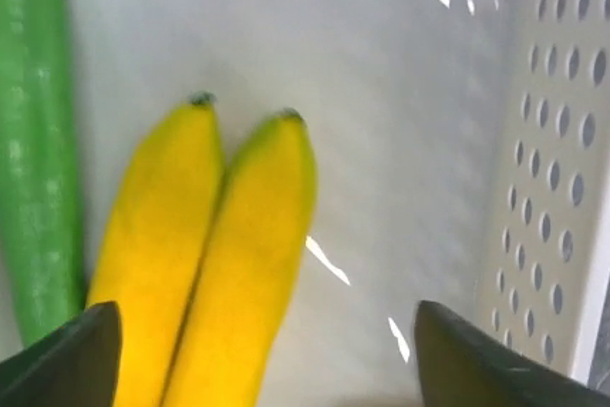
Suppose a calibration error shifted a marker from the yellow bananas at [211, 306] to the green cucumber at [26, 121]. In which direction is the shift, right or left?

left

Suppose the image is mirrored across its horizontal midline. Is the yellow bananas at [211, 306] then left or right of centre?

left

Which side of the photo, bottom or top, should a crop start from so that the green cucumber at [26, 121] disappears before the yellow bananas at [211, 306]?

top

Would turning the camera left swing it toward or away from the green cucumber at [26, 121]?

toward

